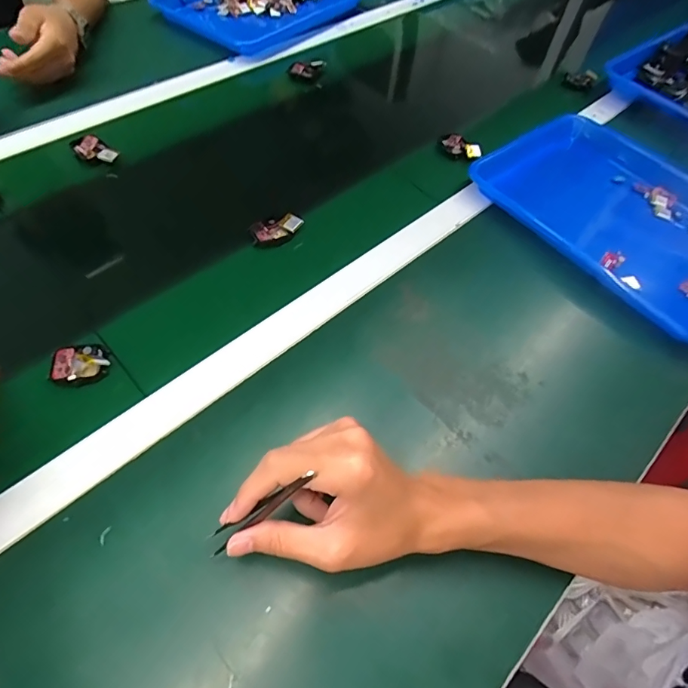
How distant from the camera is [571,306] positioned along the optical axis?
1.648 feet

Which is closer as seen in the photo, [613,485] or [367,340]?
[613,485]

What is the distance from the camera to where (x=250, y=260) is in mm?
551

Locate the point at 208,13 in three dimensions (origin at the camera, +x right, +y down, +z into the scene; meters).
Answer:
(-0.239, -0.582, 0.800)

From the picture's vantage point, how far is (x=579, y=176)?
61.7cm

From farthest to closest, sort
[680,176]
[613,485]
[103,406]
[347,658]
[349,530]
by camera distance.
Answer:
[680,176], [103,406], [613,485], [347,658], [349,530]

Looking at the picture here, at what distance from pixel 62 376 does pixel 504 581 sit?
1.297 ft

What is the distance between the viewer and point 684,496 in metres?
0.333

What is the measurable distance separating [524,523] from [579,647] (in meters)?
0.622

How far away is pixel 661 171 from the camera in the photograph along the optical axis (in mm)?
592

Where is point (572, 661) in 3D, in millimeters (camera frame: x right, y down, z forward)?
(369, 512, 732)

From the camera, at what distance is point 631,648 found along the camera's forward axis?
2.320ft

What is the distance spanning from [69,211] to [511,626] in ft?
3.664

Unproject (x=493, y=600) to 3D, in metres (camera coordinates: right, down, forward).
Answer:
(0.109, 0.187, 0.329)

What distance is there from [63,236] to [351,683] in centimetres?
103.8

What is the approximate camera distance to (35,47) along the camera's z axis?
58.7cm

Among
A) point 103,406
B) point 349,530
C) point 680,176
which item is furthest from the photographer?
point 680,176

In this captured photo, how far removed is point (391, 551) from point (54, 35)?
74.8 cm

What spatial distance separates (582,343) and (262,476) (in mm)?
378

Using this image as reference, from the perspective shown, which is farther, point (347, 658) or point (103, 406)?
point (103, 406)

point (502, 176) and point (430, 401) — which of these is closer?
point (430, 401)

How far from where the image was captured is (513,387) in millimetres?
428

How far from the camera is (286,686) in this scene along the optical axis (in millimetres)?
297
